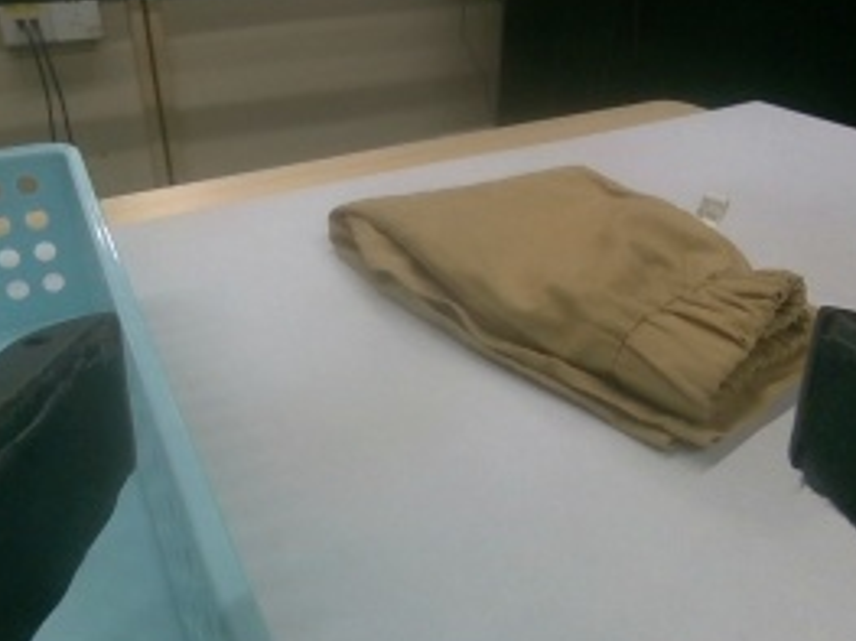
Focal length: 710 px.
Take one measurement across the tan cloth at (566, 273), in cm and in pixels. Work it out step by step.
Actual size ≈ 20.9 cm
Endpoints: (421, 193), (777, 389)
Apparent size = √((777 − 421)² + (389 − 193)²) = 406 px
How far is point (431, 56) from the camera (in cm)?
178.6
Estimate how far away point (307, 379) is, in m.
0.300
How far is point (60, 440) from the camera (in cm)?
7.4
